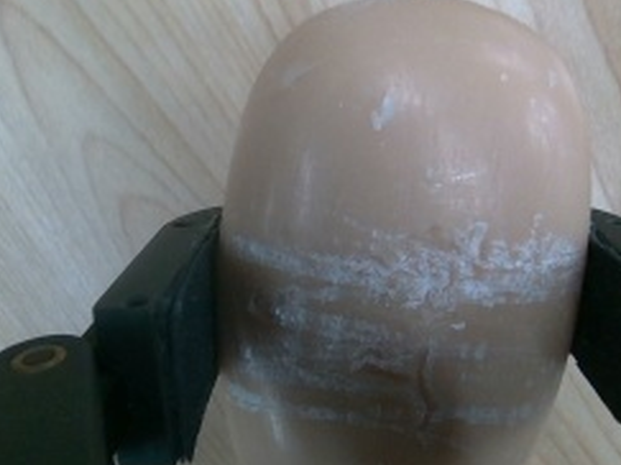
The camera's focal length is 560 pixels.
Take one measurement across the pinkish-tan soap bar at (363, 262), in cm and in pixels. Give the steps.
Physical size ≈ 4.9 cm
Edges: (221, 248), (577, 284)
Apparent size = sqrt((577 - 221)^2 + (284 - 248)^2) = 358 px
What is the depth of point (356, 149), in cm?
6.6
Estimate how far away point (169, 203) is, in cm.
12.7
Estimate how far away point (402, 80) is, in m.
0.065
